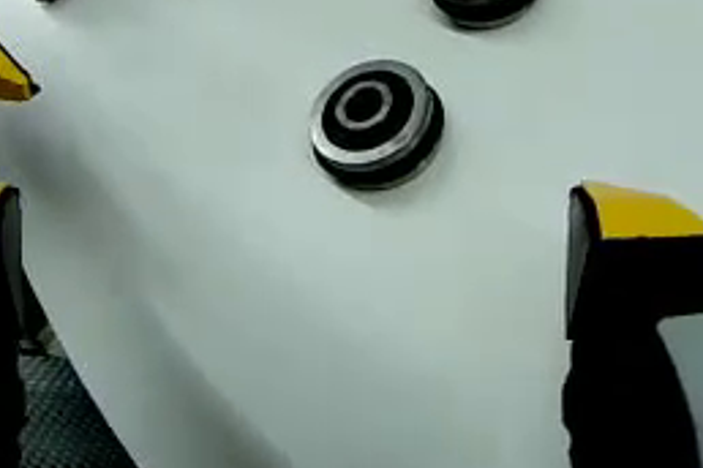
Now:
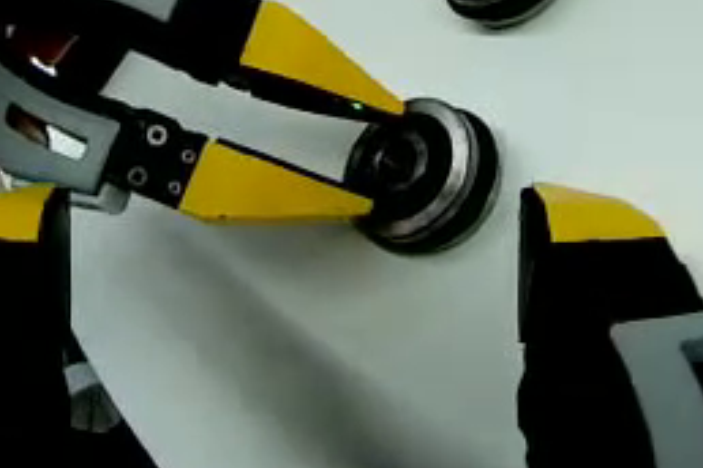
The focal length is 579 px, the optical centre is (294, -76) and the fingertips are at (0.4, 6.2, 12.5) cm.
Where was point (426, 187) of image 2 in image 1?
[380, 132]
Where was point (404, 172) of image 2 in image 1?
[365, 114]
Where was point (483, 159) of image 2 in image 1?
[432, 125]
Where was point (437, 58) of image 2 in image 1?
[409, 36]
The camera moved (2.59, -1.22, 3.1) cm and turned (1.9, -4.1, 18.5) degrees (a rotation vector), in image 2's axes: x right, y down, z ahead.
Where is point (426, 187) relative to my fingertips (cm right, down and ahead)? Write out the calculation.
Same point in image 1: (380, 132)
Lens distortion: too large to triangulate
Depth by eye ≈ 13.1 cm
Right of the camera ≈ 3.3 cm
Down from the camera ≈ 6.6 cm
From the fingertips = (right, down, depth) - fingertips = (3.3, 6.6, 13.1) - (0.4, 6.2, 12.5) = (2.9, 0.4, 0.6) cm
Would the fingertips close on that exact spot? maybe
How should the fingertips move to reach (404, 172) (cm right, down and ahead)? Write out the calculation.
Same point in image 1: (365, 114)
Lens distortion: too large to triangulate
Depth by eye ≈ 13.7 cm
Right of the camera ≈ 2.8 cm
Down from the camera ≈ 6.4 cm
From the fingertips = (right, down, depth) - fingertips = (2.8, 6.4, 13.7) - (0.4, 6.2, 12.5) = (2.4, 0.2, 1.2) cm
Would the fingertips close on that exact spot? maybe
